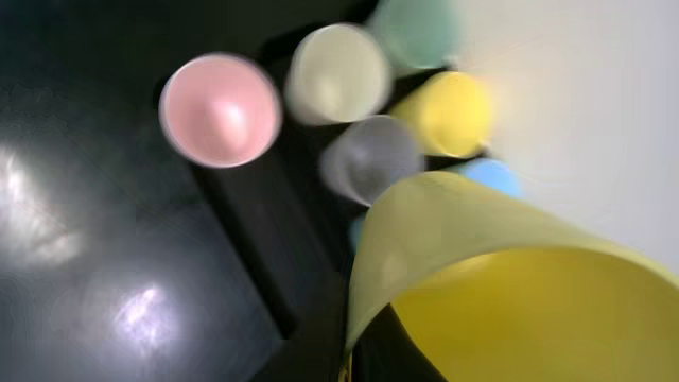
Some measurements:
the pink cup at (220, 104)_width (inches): 3.2
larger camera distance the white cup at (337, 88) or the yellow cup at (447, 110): yellow cup
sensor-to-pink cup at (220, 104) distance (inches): 10.1
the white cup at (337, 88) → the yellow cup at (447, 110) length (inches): 4.5
